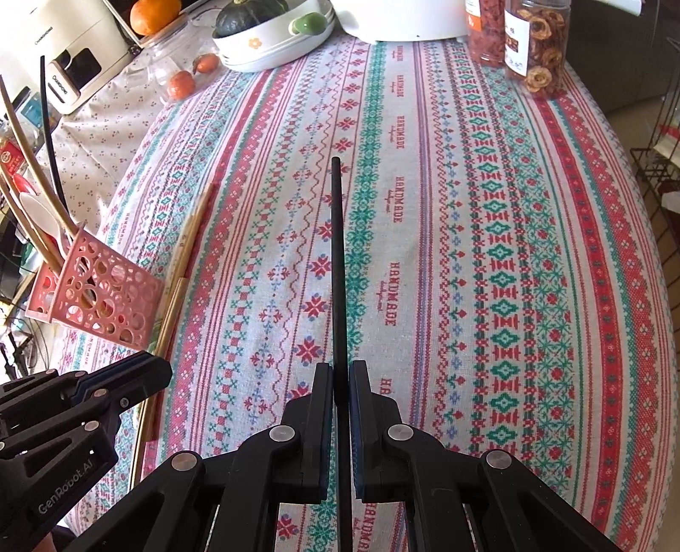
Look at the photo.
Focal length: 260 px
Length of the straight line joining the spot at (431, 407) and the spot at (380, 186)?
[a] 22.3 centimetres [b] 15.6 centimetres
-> [b] 15.6 centimetres
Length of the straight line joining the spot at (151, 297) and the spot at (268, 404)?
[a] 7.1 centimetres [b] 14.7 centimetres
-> [b] 14.7 centimetres
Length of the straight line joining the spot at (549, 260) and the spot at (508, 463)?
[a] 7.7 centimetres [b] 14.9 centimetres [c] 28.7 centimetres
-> [b] 14.9 centimetres
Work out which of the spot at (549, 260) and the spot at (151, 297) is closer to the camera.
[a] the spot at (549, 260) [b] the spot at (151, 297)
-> [a] the spot at (549, 260)
